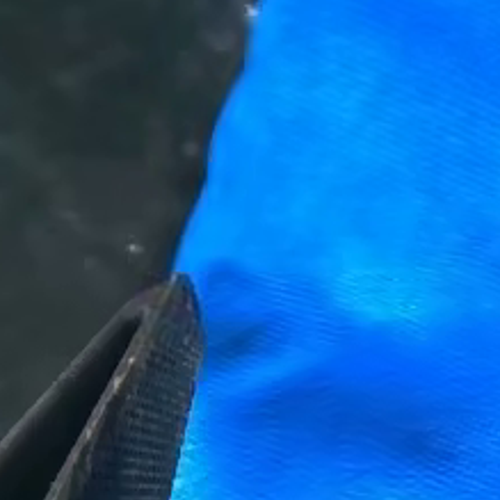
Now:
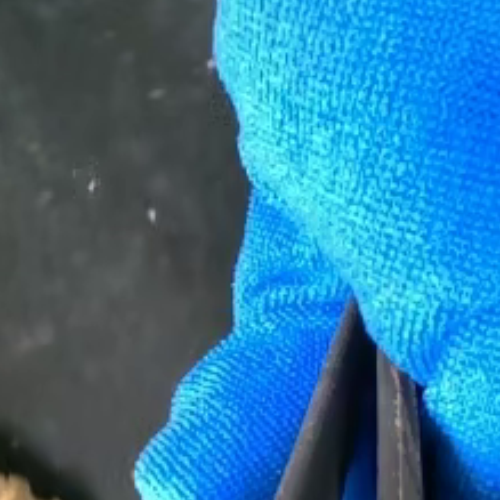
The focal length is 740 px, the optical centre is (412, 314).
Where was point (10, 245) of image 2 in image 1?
[63, 314]
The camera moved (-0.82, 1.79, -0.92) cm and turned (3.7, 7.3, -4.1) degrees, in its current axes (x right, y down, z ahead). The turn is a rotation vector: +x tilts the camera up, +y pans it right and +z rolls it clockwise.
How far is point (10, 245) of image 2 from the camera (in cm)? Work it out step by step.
In image 1: (63, 314)
Lens distortion: small
Without the rotation = (63, 314) rotated by (-3.7, -7.3, 4.1) degrees = (-62, 333)
Parallax in y = 333 - 245 = 88 px
Pixels from centre = 333 - 314 = 19 px
Depth = (focal length · move down - pixels from centre · move ahead) / parallax = (740 · 1.79 - 19 · (-0.92)) / 88 = (1324.6 - (-17.48)) / 88 = 1342.08 / 88 = 15.3 cm
